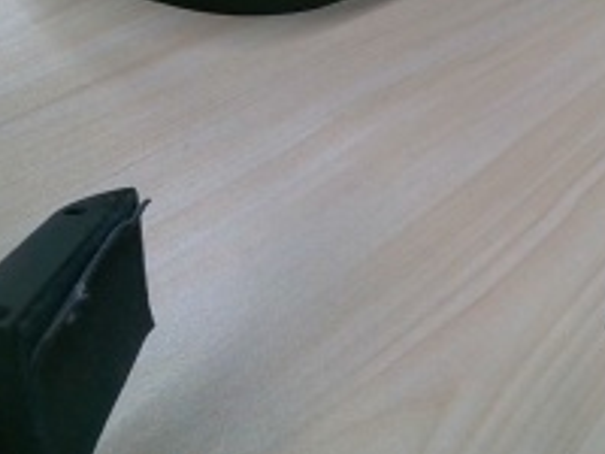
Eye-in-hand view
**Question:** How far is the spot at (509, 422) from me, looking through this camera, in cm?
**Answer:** 16.0 cm

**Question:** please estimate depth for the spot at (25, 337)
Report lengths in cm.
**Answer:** 6.6 cm

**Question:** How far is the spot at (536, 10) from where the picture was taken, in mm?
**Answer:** 247 mm

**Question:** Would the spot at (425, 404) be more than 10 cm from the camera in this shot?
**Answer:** yes

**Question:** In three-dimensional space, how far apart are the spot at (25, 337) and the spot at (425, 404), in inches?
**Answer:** 4.4 in

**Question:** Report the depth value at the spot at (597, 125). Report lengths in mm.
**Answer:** 222 mm

